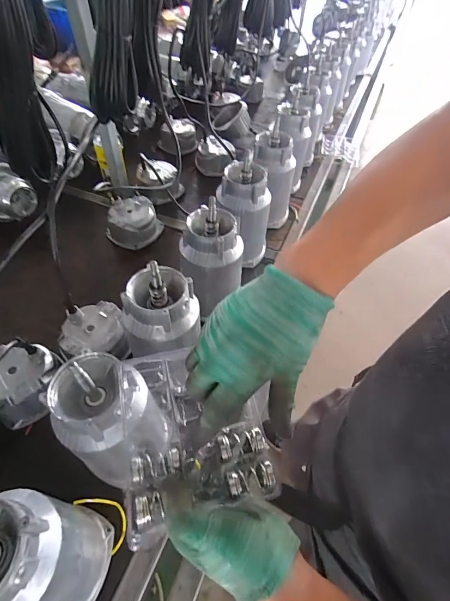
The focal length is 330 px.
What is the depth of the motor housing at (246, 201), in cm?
76.5
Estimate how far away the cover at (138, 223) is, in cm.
84.5
